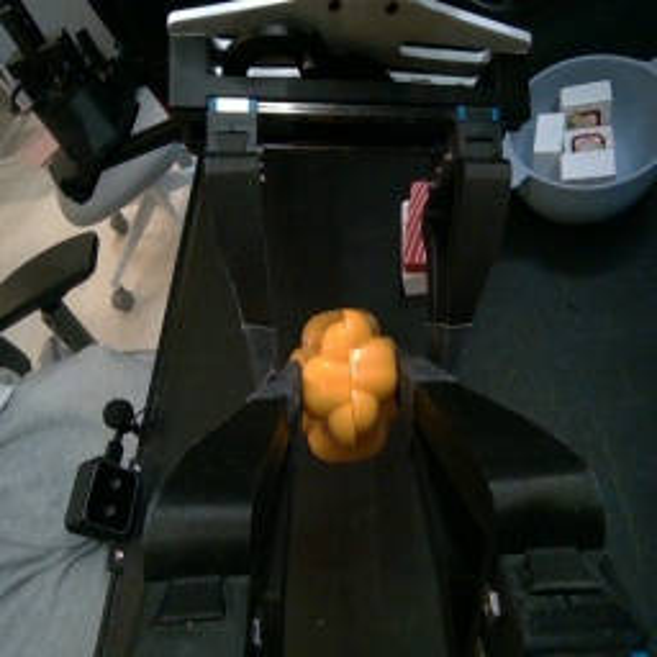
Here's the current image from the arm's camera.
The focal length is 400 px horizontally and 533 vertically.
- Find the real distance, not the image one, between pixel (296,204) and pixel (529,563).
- ~471 millimeters
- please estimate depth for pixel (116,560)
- ~363 millimeters
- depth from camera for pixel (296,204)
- ~511 millimeters
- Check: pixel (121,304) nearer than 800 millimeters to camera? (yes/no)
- No
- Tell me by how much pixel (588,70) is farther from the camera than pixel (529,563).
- ~307 millimeters
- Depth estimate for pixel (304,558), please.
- ~316 millimeters
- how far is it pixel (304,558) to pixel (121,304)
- ~1471 millimeters
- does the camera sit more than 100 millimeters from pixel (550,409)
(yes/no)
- Yes
